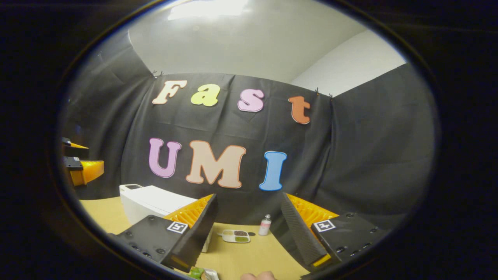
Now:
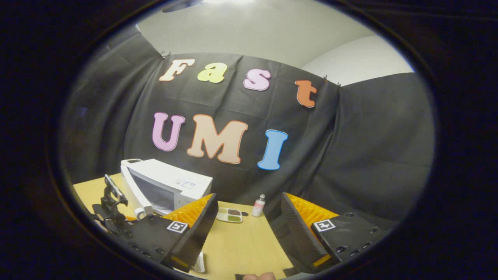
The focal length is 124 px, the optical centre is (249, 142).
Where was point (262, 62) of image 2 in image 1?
[253, 81]
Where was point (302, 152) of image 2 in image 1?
[302, 169]
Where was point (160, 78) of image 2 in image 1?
[153, 101]
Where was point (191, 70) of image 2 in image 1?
[184, 93]
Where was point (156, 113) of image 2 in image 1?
[151, 139]
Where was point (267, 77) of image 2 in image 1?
[261, 97]
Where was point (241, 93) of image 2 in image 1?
[236, 115]
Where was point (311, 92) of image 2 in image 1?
[305, 108]
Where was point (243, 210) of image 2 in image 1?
[249, 230]
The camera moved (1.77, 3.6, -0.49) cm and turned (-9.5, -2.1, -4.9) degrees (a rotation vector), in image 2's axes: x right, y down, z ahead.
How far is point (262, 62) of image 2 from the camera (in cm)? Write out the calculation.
Same point in image 1: (253, 81)
Lens distortion: too large to triangulate
Depth: about 79.4 cm
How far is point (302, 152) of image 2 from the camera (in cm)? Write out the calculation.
Same point in image 1: (302, 169)
Lens distortion: too large to triangulate
Depth: about 79.1 cm
